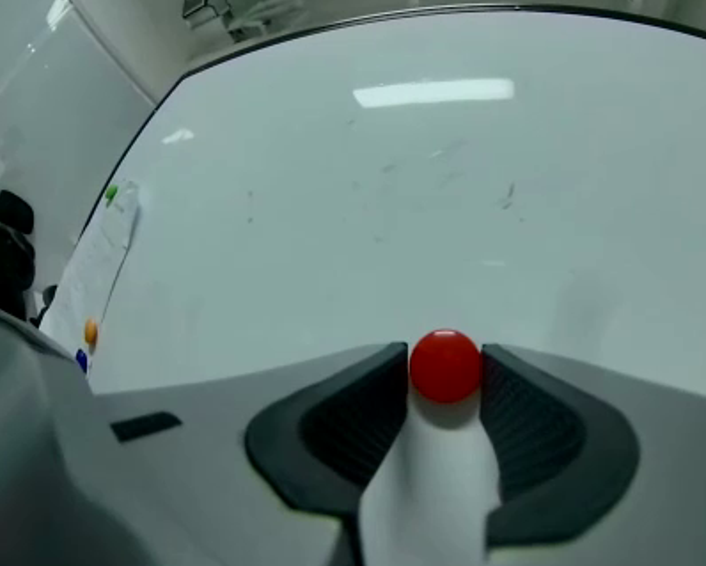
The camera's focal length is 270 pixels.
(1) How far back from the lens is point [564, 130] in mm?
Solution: 105 mm, roughly.
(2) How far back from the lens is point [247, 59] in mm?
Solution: 320 mm, roughly.
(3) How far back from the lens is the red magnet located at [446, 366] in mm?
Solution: 112 mm, roughly.
